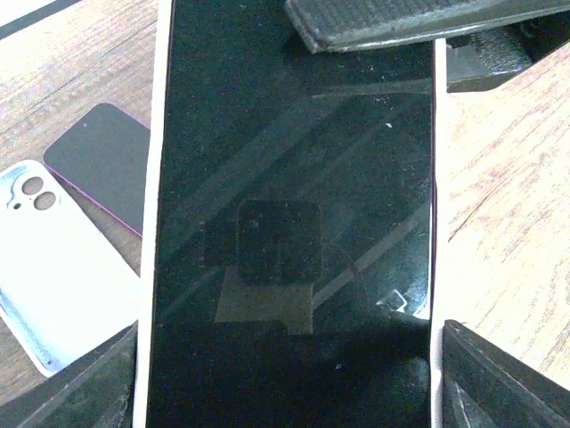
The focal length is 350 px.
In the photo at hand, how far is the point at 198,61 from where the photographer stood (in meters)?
0.083

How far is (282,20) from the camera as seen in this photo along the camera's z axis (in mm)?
84

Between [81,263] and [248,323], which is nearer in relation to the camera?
[248,323]

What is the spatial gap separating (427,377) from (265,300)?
4.4 centimetres

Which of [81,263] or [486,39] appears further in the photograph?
[81,263]

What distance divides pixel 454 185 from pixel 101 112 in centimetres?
29.4

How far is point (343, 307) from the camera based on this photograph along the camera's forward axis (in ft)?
0.277

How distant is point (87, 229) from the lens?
9.81 inches

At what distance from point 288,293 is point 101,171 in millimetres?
234

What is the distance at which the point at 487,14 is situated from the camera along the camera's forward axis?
0.247ft

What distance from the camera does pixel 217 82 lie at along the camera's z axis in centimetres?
8.3

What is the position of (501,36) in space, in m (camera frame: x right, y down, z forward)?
(0.073, -0.062, 0.118)

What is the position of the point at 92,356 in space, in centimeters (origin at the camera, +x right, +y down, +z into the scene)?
(-4.2, 3.0, 7.4)

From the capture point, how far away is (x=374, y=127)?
85 millimetres

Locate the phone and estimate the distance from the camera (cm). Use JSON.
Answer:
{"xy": [294, 197], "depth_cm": 8.4}

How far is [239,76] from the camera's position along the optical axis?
83 millimetres

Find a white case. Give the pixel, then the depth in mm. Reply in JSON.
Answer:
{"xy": [73, 267], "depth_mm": 239}

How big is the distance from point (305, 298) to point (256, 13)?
0.069 metres
